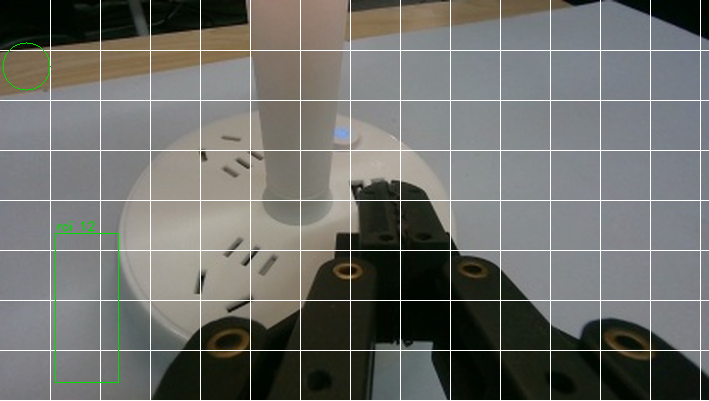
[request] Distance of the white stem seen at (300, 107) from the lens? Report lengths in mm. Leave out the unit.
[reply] 91
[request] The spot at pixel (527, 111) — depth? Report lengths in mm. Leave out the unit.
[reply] 247
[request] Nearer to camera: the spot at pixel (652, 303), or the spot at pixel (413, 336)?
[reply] spot at pixel (413, 336)
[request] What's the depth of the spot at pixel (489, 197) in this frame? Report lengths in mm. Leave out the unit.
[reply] 185
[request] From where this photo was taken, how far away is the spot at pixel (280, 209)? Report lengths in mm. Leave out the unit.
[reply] 119
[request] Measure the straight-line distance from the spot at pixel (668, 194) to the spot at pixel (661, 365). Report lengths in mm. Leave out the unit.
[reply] 206
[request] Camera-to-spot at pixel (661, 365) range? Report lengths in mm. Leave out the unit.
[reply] 51
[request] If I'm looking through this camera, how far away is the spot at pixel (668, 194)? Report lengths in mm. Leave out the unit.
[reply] 204
